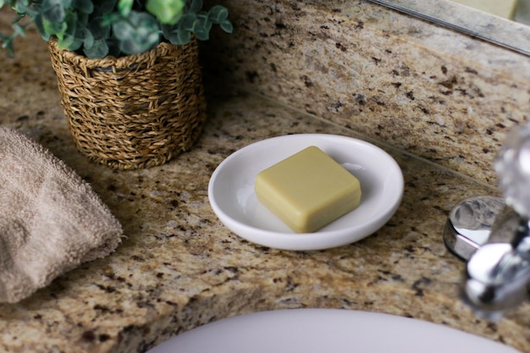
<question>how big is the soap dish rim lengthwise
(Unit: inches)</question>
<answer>About 5.1 inches</answer>
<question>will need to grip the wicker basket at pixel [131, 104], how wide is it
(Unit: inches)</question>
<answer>About 4.2 inches</answer>
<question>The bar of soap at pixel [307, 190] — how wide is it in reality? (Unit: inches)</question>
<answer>About 2.4 inches</answer>
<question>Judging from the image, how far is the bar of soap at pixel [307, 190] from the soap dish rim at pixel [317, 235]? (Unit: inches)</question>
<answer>About 1.6 inches</answer>
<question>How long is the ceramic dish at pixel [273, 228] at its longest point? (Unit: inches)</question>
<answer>About 5.5 inches</answer>
